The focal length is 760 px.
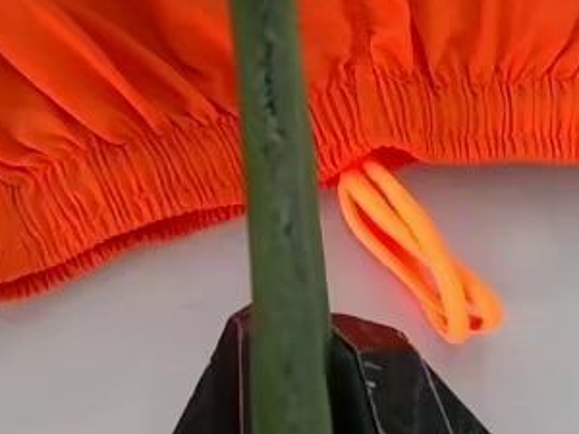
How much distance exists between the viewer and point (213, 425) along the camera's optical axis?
66 millimetres

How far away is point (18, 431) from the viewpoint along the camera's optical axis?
0.665ft

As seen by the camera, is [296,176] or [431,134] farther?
[431,134]

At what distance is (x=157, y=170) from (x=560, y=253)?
0.128 m

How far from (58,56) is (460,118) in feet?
0.373

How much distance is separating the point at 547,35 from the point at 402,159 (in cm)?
5.6

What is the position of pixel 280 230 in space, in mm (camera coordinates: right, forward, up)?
(-1, 66, -1)

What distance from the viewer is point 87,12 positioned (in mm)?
218

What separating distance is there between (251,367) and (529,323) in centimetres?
18.5

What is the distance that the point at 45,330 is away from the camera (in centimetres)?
21.0

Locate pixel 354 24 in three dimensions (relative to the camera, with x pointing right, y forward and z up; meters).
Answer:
(0.019, 0.229, 0.056)

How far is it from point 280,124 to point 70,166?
15.0cm

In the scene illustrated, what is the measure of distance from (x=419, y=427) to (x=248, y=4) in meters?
0.039

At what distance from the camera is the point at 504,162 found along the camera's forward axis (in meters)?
0.243

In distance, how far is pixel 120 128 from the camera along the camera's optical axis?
0.686 feet

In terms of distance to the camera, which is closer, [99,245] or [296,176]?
[296,176]

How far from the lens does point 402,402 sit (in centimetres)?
6.8

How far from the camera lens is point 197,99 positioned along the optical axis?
218 mm

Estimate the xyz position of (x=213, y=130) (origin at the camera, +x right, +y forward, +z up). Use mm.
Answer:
(-21, 216, 24)

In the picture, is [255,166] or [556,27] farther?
[556,27]

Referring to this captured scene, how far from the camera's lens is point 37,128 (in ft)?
0.668
